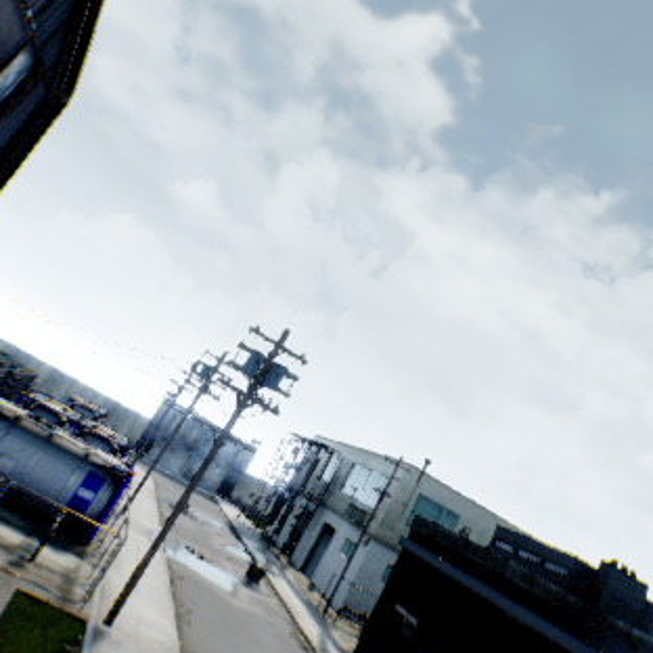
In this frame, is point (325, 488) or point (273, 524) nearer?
point (325, 488)

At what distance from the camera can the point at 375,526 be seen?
151ft

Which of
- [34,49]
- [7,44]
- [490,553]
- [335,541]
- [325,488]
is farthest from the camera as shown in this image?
[325,488]

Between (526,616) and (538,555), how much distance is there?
9.27 metres

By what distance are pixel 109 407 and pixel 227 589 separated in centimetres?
4326

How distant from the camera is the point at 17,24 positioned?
13258 millimetres

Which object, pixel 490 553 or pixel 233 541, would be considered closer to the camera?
pixel 490 553

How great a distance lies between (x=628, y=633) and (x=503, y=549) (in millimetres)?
9101

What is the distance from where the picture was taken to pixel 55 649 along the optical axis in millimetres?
18577

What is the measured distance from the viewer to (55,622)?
2023 cm

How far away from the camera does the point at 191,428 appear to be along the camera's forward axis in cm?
7758

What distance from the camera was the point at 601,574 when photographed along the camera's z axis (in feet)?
93.4

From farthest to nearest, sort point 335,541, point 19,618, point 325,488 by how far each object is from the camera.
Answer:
point 325,488, point 335,541, point 19,618

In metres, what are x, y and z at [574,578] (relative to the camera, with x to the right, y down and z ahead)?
(10.63, 10.37, 28.47)

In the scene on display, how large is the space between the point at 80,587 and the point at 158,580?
6.28 m

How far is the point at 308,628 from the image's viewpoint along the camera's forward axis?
1433 inches

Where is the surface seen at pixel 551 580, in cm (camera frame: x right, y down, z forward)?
(992, 1071, 2934)

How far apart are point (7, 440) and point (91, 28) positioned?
1817 centimetres

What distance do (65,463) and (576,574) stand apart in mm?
21314

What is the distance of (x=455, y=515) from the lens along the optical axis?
47.3 meters

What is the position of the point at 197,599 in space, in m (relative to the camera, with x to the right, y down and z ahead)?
(-5.03, 11.25, 31.34)

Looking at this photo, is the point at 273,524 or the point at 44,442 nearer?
the point at 44,442

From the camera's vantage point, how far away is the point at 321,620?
40.4 meters
